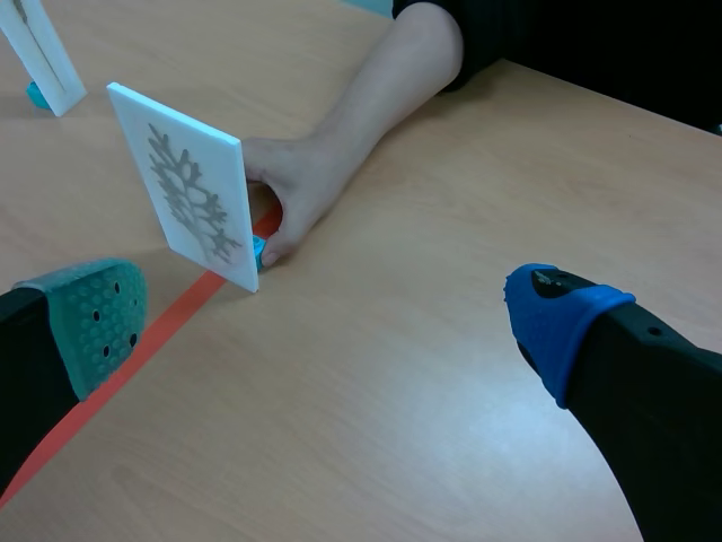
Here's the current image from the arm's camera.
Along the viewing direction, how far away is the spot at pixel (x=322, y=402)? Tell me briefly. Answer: Estimated at 31.2 centimeters.
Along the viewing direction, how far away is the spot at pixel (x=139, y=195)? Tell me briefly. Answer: Estimated at 40.8 centimeters.
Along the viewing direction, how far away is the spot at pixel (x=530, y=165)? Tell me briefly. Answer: Estimated at 48.1 centimeters.
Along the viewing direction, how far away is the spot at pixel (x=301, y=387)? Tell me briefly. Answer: Estimated at 31.7 centimeters.
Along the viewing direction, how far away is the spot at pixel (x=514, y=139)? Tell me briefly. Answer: Estimated at 50.4 centimeters.
